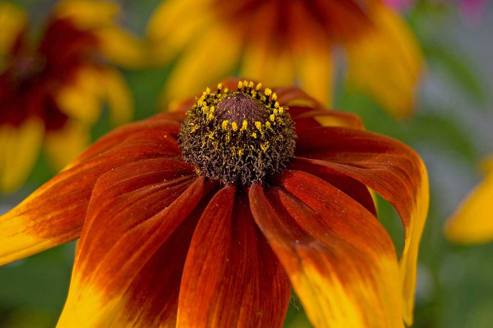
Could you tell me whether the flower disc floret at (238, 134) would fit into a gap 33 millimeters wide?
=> Yes.
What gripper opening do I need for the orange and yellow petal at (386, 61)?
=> 18 millimeters.
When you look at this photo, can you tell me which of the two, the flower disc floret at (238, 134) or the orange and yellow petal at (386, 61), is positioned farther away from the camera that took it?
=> The orange and yellow petal.
